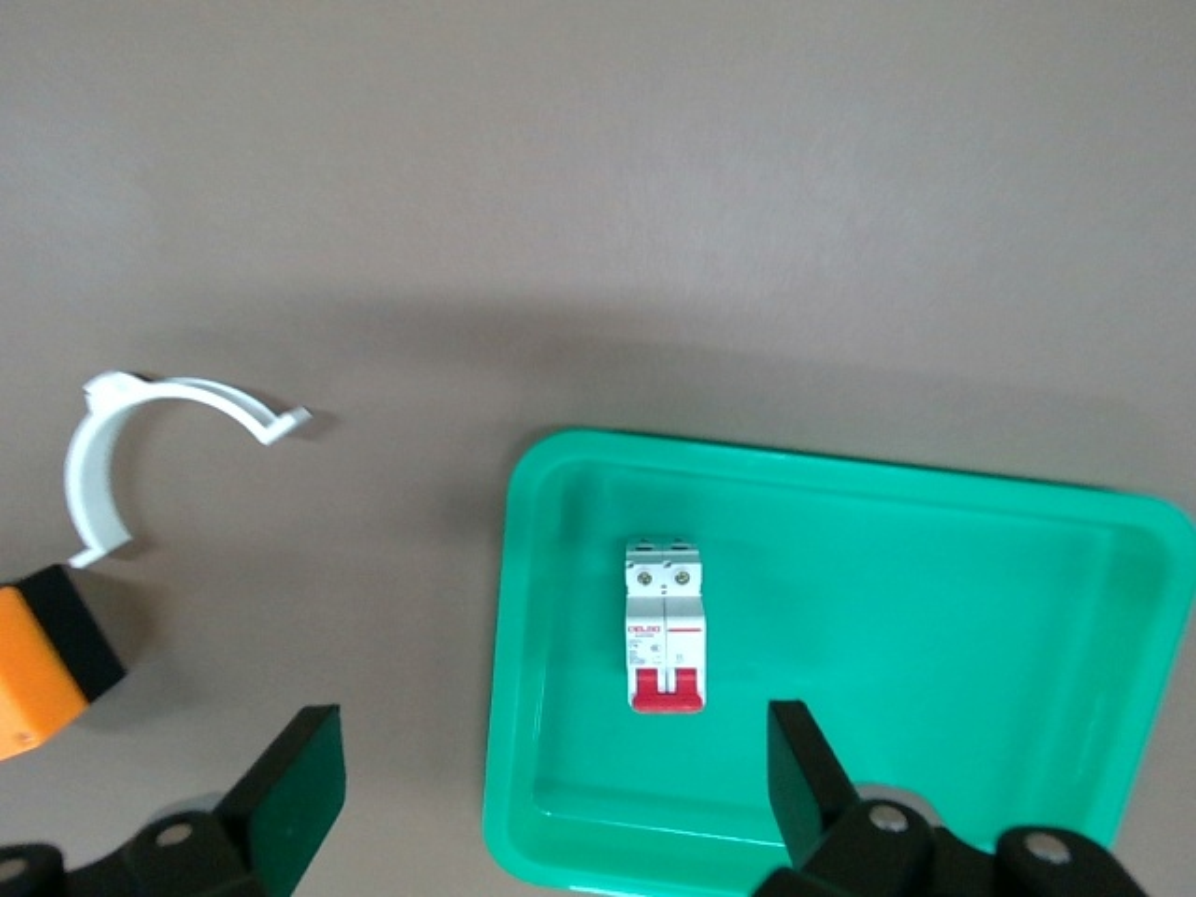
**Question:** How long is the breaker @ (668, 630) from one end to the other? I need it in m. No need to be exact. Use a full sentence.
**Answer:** The maximum extent of the breaker @ (668, 630) is roughly 0.08 metres.

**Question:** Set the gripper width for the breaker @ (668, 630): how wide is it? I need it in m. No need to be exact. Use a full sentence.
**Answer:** A gripper closing on the breaker @ (668, 630) needs an opening of about 0.03 metres.

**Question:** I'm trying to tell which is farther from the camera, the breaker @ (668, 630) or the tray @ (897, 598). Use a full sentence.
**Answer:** Between the breaker @ (668, 630) and the tray @ (897, 598), the greater distance from the camera belongs to the tray.

